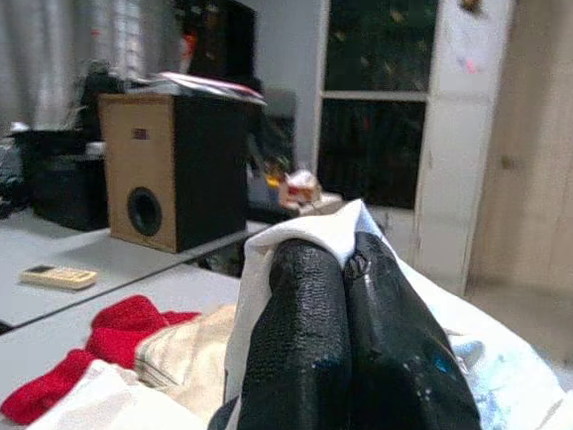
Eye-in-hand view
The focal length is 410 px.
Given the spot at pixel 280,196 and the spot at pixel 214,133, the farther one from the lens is the spot at pixel 280,196.
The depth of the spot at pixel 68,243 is 86.6 cm.
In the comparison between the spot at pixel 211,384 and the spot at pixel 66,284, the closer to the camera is the spot at pixel 211,384.
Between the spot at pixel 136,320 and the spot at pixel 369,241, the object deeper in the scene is the spot at pixel 136,320.
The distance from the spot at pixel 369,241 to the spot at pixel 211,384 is 32.6 cm.
